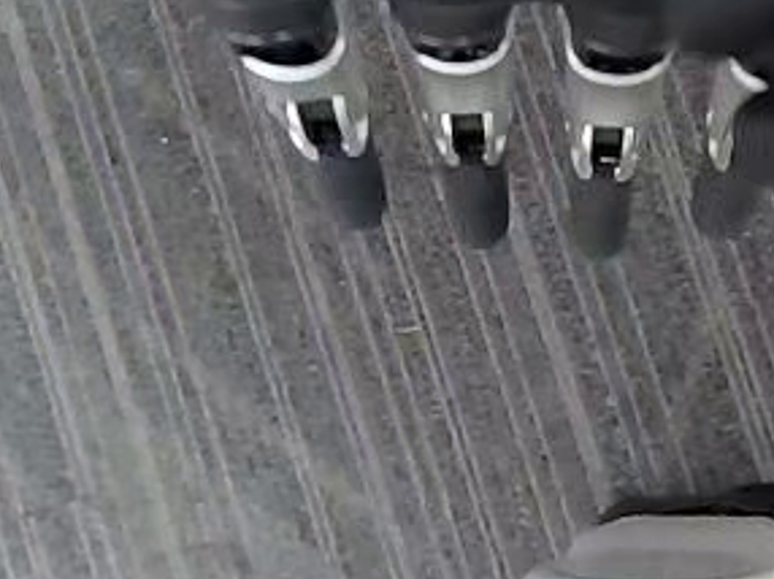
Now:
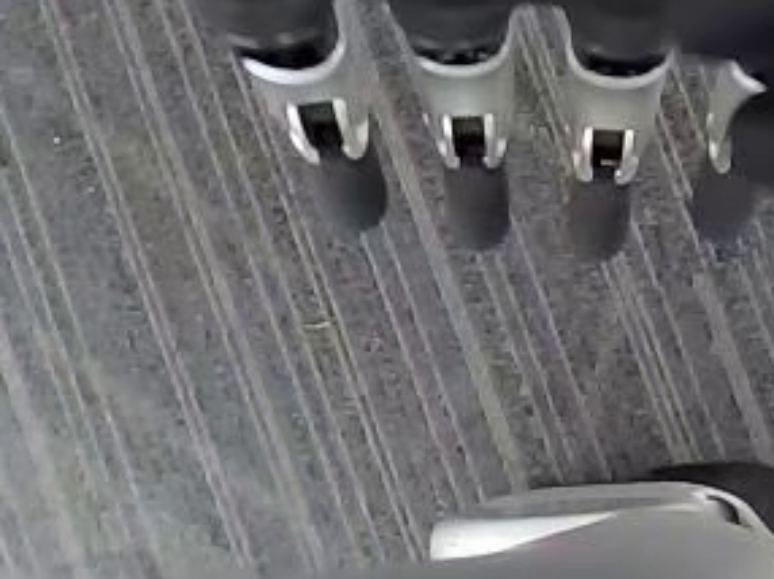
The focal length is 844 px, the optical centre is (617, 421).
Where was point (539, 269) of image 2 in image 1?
[630, 278]
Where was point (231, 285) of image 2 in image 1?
[326, 286]
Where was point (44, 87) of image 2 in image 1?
[153, 88]
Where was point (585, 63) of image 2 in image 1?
on the gripper
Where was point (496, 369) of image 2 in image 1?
[583, 378]
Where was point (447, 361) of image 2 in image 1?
[535, 368]
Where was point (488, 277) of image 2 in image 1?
[578, 285]
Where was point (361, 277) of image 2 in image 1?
[452, 282]
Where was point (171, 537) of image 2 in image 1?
[262, 531]
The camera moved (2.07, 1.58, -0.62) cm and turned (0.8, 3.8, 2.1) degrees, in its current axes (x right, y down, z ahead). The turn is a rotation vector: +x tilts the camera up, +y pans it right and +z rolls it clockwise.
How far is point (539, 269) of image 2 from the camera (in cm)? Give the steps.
Match in image 1: (630, 278)
Lens distortion: small
With the camera's turn undone = (630, 278) rotated by (-0.8, -3.8, -2.1) degrees = (569, 291)
Disparity in x = 569 - 539 = 30 px
Pixels from centre = 569 - 617 = -48 px
Depth = (focal length * move right - pixels from centre * move ahead) / disparity = (844 * 2.07 - (-48) * (-0.62)) / 30 = (1747.08 - 29.76) / 30 = 1717.32 / 30 = 57.2 cm
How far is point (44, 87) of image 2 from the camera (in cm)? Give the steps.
Match in image 1: (153, 88)
Lens distortion: small
With the camera's turn undone = (153, 88) rotated by (-0.8, -3.8, -2.1) degrees = (68, 107)
Disparity in x = 68 - 44 = 24 px
Pixels from centre = 68 - 617 = -549 px
Depth = (focal length * move right - pixels from centre * move ahead) / disparity = (844 * 2.07 - (-549) * (-0.62)) / 24 = (1747.08 - 340.38) / 24 = 1406.7 / 24 = 58.6 cm
